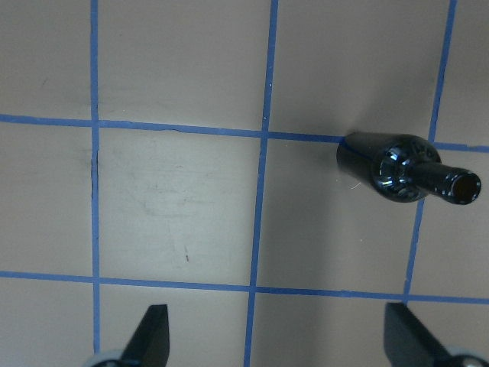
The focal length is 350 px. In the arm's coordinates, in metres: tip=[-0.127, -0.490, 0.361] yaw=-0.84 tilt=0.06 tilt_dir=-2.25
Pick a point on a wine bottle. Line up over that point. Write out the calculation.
Wine bottle: pixel (401, 164)
Spot straight below the gripper: (252, 183)
Offset right in the image ≈ 0.142 m
Offset up in the image ≈ 0.045 m
Image right, in the arm's axes = (cos(yaw), sin(yaw)) = (cos(-0.84), sin(-0.84)) = (0.667, -0.745)
Image up, in the arm's axes = (-sin(yaw), cos(yaw)) = (0.745, 0.667)
Move = offset right × image right + offset up × image up = 0.142 × (0.667, -0.745) + 0.045 × (0.745, 0.667) = (0.128, -0.076) m
Goal = tip + move = (-0.127, -0.490) + (0.128, -0.076) = (0.001, -0.566) m
Length of the move = √(0.128² + (-0.076)²) = 0.149 m
Lined up before moving (within 0.02 m)? 0.149 ≥ 0.02, so no
